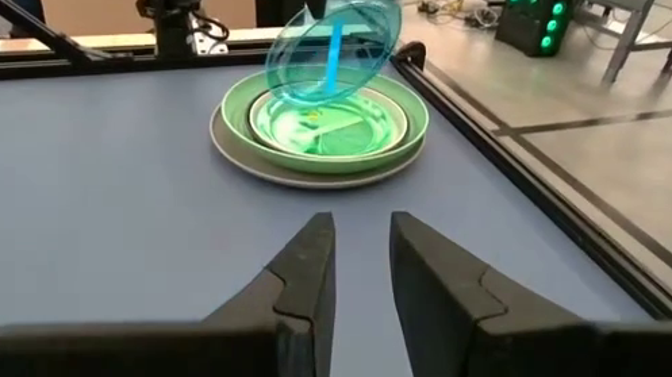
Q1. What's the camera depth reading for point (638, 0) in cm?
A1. about 314.2 centimetres

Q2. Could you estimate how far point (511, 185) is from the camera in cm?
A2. about 49.4 centimetres

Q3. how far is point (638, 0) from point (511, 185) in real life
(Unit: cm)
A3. about 355.2 centimetres

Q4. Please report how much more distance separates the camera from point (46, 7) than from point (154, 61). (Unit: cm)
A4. about 99.3 centimetres

